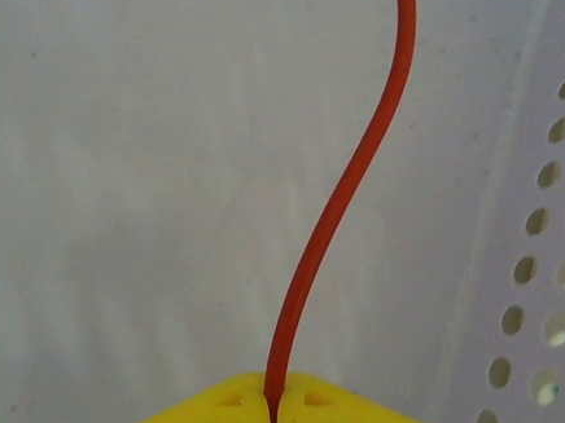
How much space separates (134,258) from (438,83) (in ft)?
0.357

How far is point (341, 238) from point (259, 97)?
0.048 m

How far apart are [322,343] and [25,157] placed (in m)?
0.095

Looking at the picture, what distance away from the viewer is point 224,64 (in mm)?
146

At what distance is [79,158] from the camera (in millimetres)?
133

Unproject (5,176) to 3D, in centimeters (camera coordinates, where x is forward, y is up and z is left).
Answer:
(12.8, 0.9, 7.1)

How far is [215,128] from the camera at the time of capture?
0.472 feet

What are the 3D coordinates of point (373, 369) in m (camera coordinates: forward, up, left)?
(0.150, -0.046, -0.027)

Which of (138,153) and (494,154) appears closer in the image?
(138,153)

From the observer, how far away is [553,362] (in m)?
0.127

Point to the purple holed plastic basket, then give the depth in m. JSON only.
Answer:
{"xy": [563, 299], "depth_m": 0.132}

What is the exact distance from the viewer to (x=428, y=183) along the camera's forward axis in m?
0.160

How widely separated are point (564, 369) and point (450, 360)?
37 mm

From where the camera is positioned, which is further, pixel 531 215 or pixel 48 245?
pixel 531 215

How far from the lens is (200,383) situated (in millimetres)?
137

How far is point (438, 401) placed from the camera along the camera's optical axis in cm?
15.4

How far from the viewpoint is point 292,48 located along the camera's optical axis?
0.499 ft

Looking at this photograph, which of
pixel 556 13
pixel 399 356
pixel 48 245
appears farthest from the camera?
pixel 556 13
